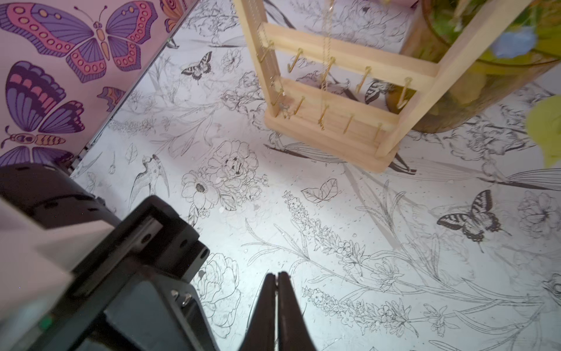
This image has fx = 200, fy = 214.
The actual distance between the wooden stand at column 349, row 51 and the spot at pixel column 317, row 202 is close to 0.226 m.
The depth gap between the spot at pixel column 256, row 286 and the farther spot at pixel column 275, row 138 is 0.055 m.
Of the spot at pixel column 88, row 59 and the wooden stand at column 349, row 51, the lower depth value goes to the wooden stand at column 349, row 51.
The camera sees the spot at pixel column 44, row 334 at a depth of 0.079 m.
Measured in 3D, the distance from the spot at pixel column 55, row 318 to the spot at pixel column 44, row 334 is 0.005 m.
